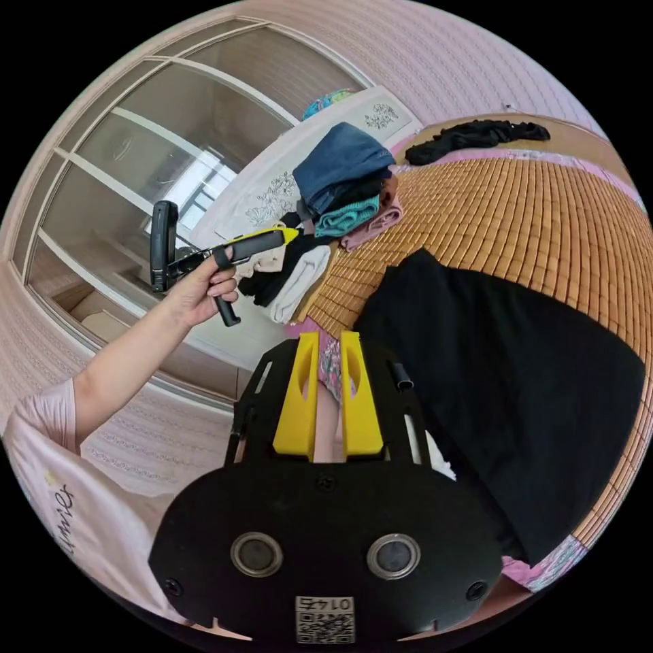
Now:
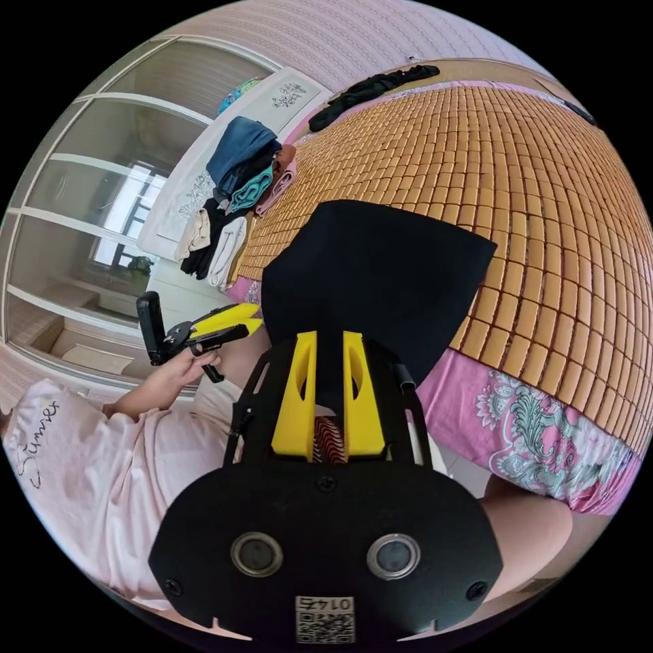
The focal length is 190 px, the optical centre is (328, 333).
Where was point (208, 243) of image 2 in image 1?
[279, 268]
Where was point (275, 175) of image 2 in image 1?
[380, 208]
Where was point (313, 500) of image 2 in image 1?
on the gripper
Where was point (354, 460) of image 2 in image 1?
on the gripper
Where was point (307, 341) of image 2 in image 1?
moved
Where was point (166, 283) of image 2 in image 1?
hidden
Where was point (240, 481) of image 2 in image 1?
on the gripper
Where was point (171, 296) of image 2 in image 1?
hidden
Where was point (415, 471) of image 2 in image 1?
on the gripper
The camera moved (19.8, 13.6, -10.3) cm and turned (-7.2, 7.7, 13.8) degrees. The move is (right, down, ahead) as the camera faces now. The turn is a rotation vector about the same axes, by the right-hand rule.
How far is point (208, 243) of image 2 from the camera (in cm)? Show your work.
Match in image 1: (279, 268)
Lens distortion: too large to triangulate
Depth by eye ≈ 62.8 cm
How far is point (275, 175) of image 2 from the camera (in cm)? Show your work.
Match in image 1: (380, 208)
Lens distortion: too large to triangulate
Depth by eye ≈ 57.3 cm
